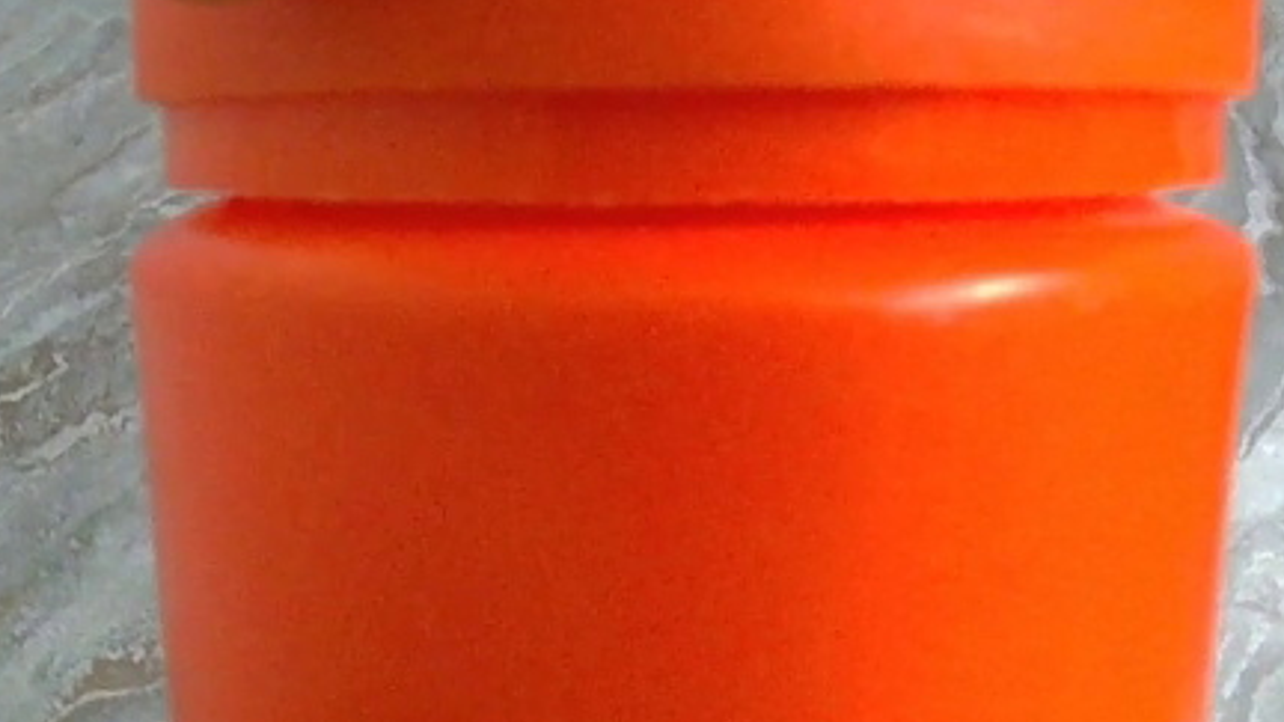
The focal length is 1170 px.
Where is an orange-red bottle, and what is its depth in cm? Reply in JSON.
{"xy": [694, 346], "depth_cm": 4.3}
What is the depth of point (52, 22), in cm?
47.6
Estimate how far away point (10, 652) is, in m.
0.316
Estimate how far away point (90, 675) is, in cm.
31.4
